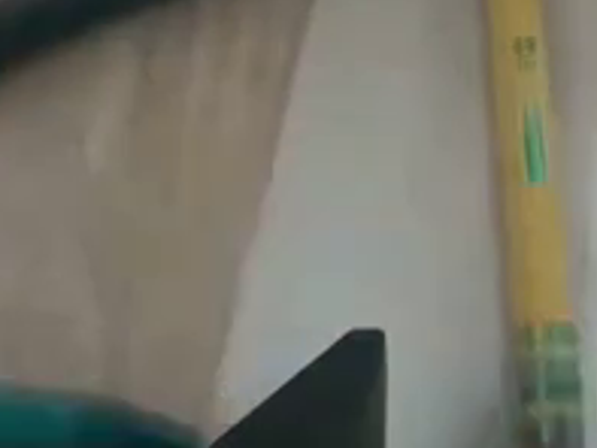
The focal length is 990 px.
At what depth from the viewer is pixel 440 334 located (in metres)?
0.125

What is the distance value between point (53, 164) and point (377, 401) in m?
0.062

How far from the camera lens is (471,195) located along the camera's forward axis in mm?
133

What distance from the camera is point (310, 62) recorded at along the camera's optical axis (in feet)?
0.458

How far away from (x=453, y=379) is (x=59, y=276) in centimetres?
5.1

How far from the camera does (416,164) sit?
13.4cm

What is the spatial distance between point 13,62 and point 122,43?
1.4cm

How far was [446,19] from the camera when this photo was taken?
0.143 meters

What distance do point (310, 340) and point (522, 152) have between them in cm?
3.9

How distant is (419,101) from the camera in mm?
138

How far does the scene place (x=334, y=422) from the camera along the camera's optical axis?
0.267 ft

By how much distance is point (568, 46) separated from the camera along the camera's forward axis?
0.142m

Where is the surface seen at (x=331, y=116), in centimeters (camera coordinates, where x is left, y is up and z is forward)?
(-0.5, 1.5, 13.6)

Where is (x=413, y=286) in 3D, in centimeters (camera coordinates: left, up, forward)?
(-1.5, -0.8, 12.7)

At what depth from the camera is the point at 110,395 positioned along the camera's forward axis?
121 mm

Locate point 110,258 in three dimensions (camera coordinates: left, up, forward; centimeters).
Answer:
(2.3, -0.4, 12.8)
